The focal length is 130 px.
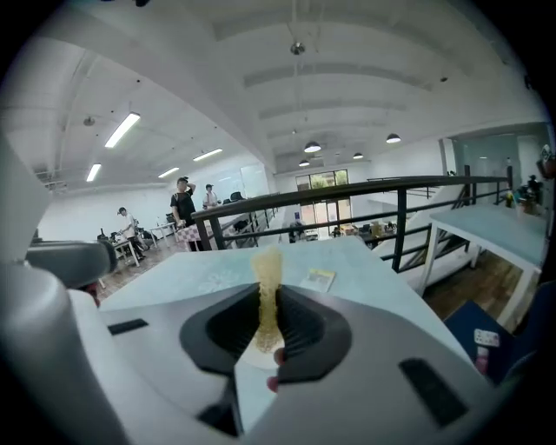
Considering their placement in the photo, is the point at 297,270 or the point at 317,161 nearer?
the point at 297,270

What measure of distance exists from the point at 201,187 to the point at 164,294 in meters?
5.389

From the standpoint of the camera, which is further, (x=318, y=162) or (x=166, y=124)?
(x=318, y=162)

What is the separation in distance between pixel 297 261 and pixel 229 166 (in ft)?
16.385

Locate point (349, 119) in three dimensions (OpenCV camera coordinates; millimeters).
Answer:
(2810, -3642, 3552)

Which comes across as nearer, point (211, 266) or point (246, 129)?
point (211, 266)

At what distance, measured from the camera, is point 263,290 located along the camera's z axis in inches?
3.87

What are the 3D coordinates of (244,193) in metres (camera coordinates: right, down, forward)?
(-0.989, -1.072, 4.843)

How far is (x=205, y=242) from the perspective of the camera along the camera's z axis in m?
1.028

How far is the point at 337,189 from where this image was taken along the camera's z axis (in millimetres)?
744

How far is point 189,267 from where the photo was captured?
24.15 inches

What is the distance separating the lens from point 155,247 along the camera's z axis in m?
3.960

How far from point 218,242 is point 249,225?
1.142 m

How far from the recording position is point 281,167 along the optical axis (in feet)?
19.273

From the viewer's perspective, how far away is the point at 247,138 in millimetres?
2227

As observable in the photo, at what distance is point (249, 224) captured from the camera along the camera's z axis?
83.66 inches

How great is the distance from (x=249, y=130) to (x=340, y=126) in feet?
12.774
